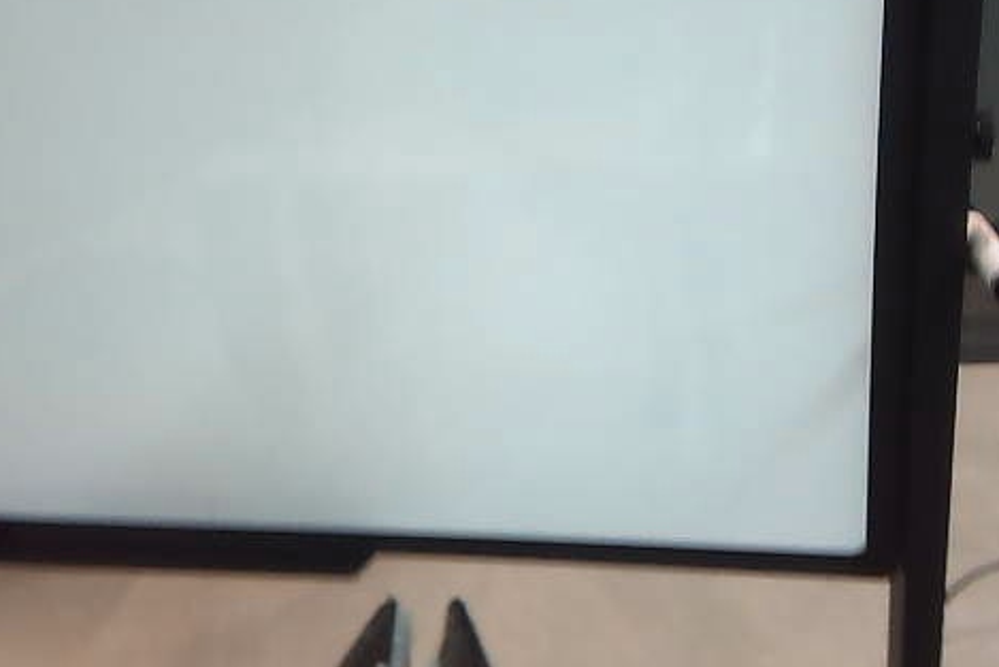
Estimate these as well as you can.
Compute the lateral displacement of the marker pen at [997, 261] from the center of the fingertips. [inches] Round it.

8 in to the right

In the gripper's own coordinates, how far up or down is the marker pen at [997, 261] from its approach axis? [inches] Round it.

6 in down

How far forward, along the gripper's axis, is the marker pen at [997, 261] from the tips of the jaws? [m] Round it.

roughly 0.29 m

